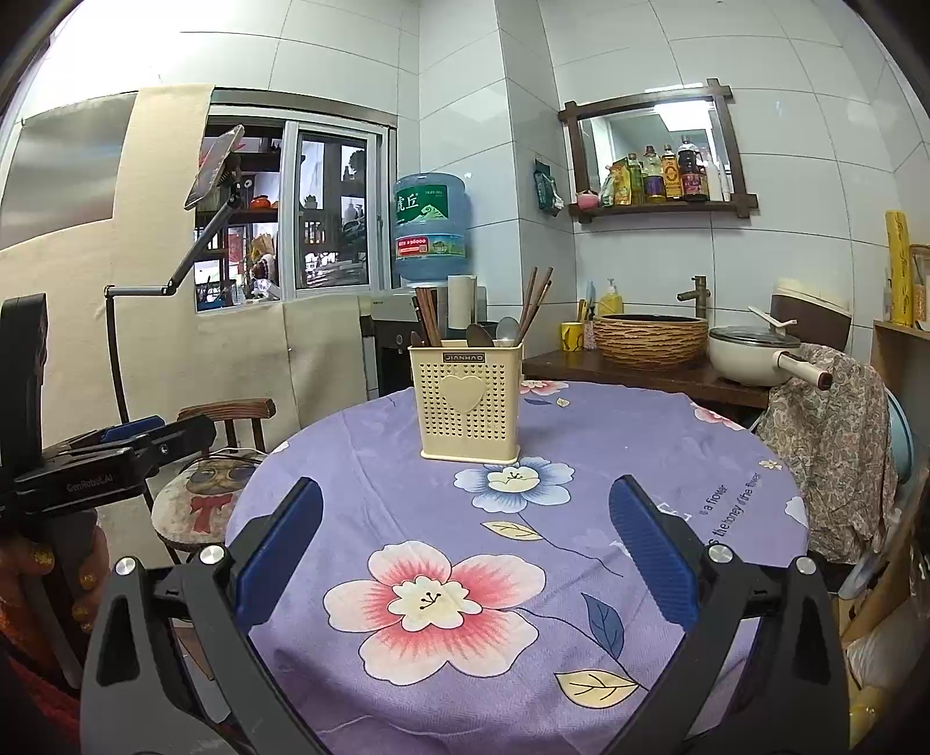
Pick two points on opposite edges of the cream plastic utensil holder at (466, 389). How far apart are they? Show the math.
Real size ~ 13.3 cm
Edge pixels: (416, 399), (518, 403)
Apparent size = sqrt((518 - 416)**2 + (403 - 399)**2) = 102 px
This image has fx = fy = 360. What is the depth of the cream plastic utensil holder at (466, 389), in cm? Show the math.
Depth = focal length * real size / apparent size = 360 * 13.3 / 102 = 46.9 cm
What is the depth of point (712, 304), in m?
1.056
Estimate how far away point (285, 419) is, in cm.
111.2
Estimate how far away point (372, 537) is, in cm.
31.2
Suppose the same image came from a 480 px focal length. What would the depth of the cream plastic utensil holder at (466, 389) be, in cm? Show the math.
Depth = focal length * real size / apparent size = 480 * 13.3 / 102 = 62.6 cm
